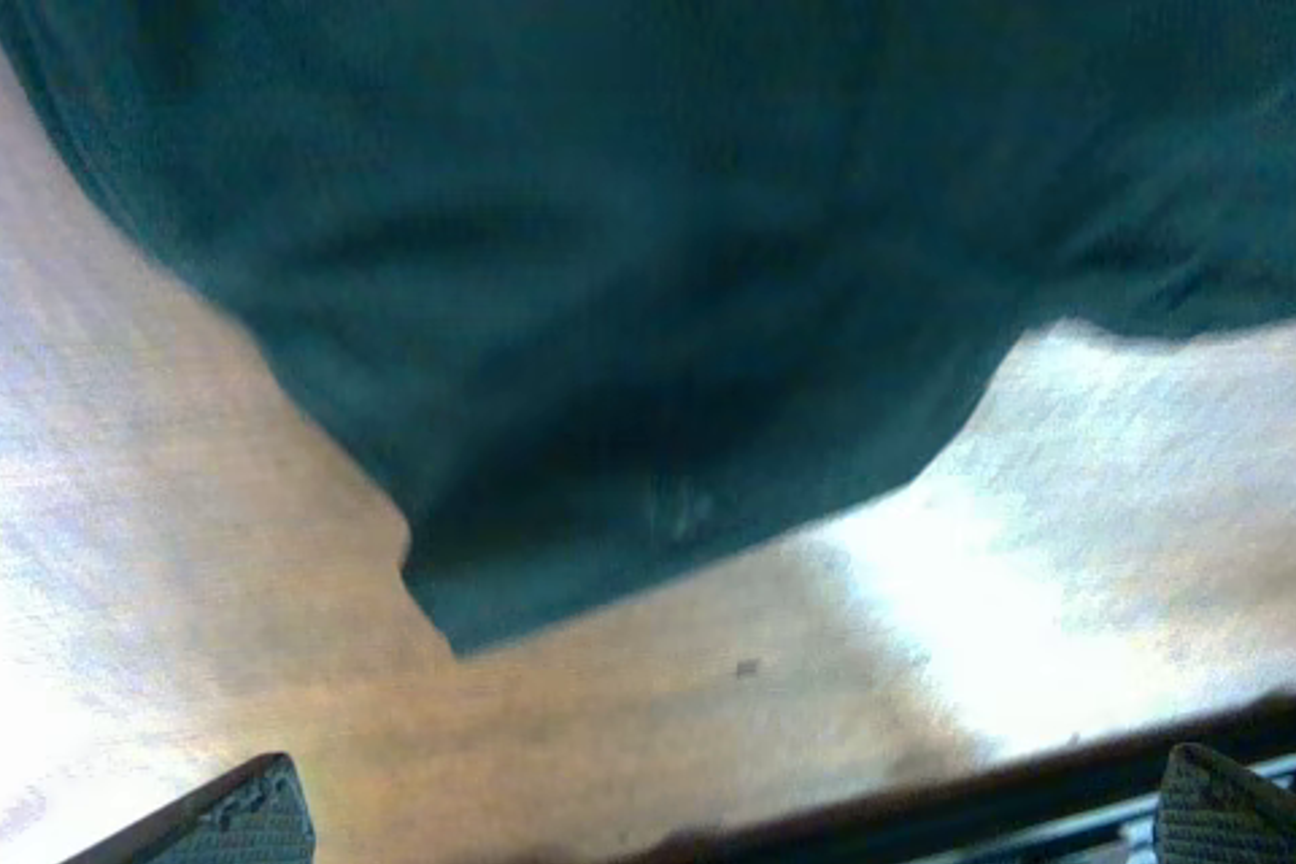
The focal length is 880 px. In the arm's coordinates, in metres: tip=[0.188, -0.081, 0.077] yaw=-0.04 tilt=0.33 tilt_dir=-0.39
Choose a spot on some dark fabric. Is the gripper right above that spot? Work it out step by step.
Dark fabric: at (638, 252)
Spot straight below the gripper: (615, 488)
Offset right in the image ≈ 0.012 m
Offset up in the image ≈ 0.030 m
Image right, in the arm's axes = (cos(yaw), sin(yaw)) = (cos(-0.04), sin(-0.04)) = (0.999, -0.040)
Image up, in the arm's axes = (-sin(yaw), cos(yaw)) = (0.040, 0.999)
Move = offset right × image right + offset up × image up = 0.012 × (0.999, -0.040) + 0.030 × (0.040, 0.999) = (0.013, 0.029) m
Goal = tip + move = (0.188, -0.081) + (0.013, 0.029) = (0.201, -0.052) m
Distance to move = √(0.013² + 0.029²) = 0.032 m
Lined up (within 0.02 m)? 0.032 ≥ 0.02, so no
